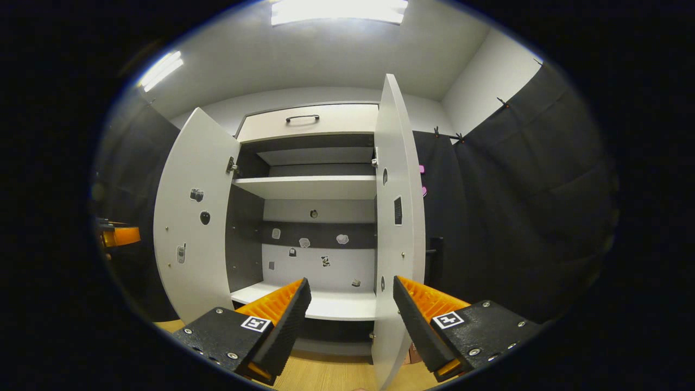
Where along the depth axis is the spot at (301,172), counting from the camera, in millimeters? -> 799 millimeters
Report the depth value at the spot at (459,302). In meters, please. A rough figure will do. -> 0.08 meters
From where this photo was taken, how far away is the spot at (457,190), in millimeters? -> 1013 millimeters
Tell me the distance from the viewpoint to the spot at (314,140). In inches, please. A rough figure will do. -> 22 inches
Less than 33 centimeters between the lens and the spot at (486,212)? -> Nope
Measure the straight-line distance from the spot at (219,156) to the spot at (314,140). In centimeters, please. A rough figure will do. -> 33 centimeters
